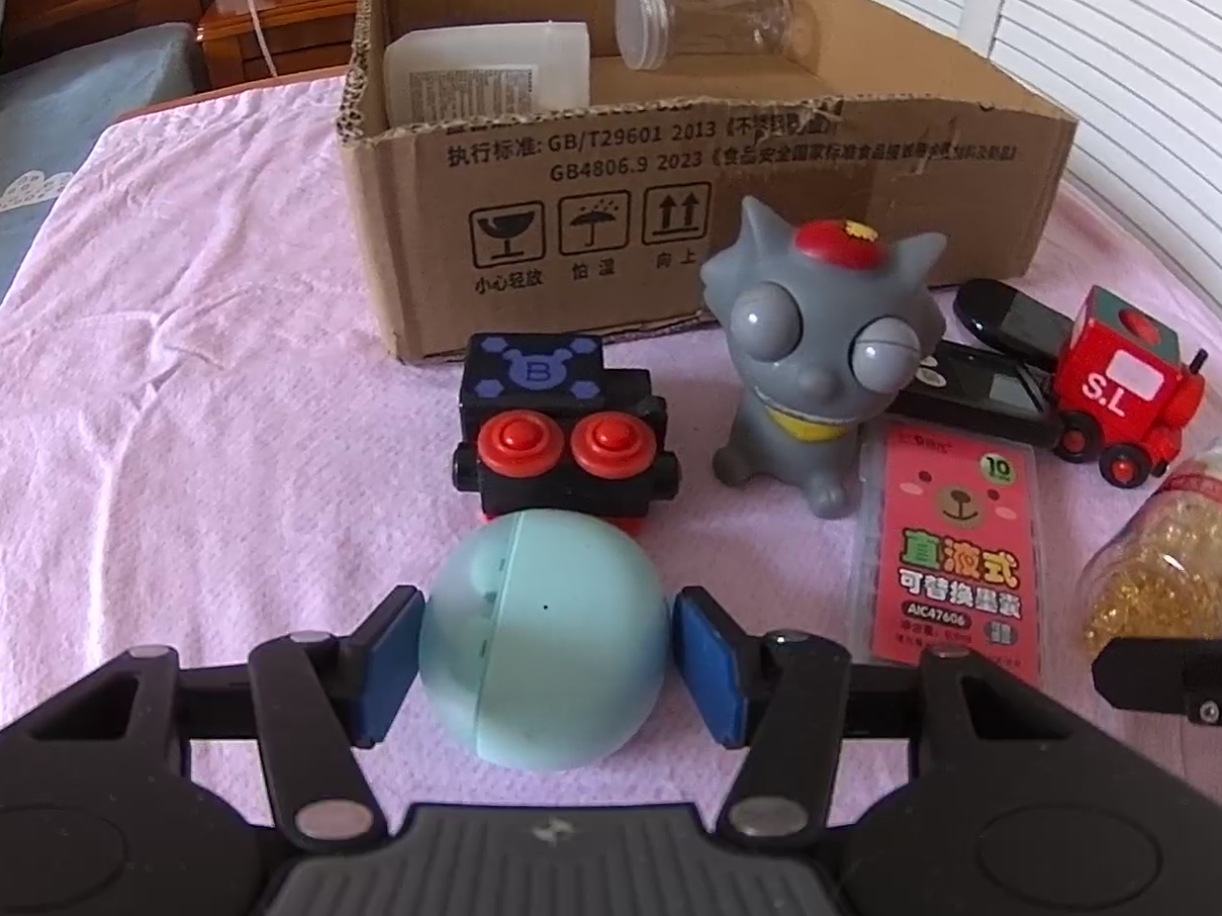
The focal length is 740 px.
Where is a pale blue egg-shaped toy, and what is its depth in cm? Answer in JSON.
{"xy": [546, 640], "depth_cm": 12.4}
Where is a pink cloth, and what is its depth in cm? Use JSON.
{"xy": [185, 398], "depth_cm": 21.1}
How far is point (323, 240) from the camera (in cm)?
27.2
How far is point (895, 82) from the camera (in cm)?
30.3
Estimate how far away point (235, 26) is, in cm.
74.0
